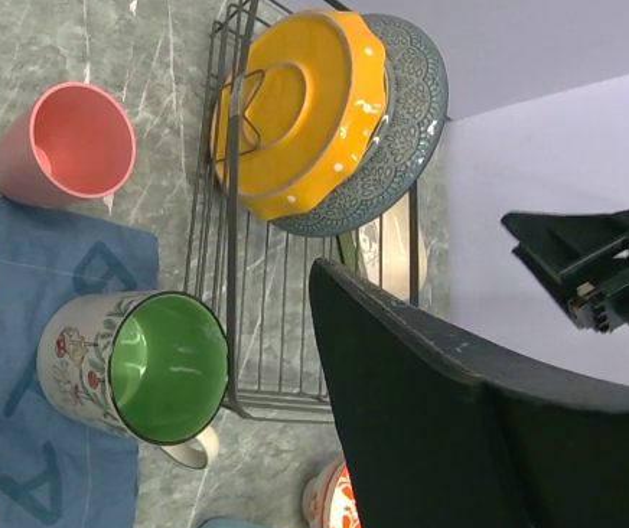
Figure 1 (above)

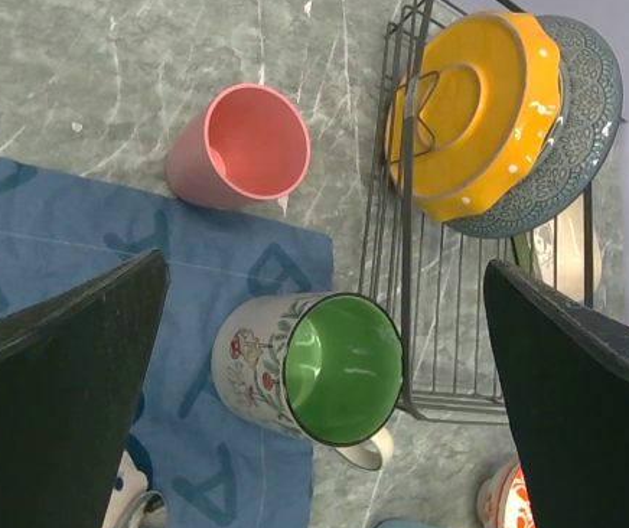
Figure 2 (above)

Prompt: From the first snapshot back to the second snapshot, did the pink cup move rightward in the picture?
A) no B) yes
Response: B)

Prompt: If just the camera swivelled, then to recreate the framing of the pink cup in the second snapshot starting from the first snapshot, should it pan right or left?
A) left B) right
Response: A)

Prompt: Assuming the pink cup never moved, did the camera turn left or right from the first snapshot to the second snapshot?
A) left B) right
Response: A)

